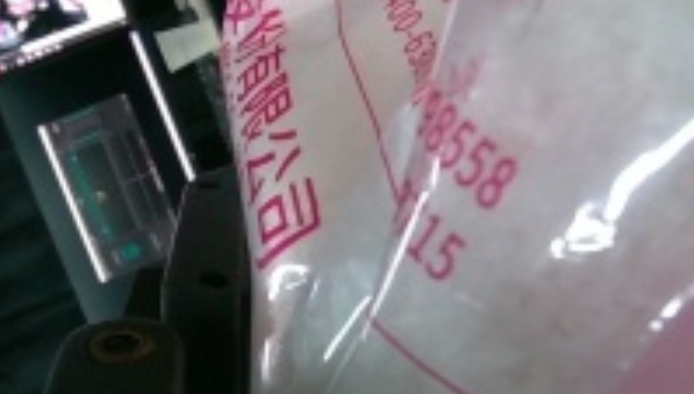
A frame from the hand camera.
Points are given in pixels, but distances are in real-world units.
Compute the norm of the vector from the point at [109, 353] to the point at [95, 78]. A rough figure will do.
1.8 meters.

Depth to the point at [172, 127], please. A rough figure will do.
1.8 meters.

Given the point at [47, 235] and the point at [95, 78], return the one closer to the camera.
The point at [95, 78].

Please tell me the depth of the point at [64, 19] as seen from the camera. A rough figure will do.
1.8 meters.

